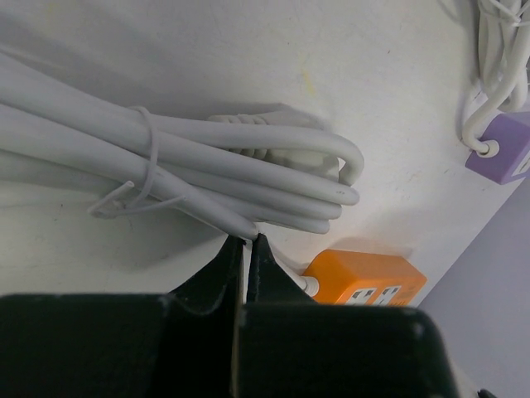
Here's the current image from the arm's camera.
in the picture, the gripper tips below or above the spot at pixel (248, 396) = above
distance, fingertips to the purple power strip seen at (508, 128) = 23.0 centimeters
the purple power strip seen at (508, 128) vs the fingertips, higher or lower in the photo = higher
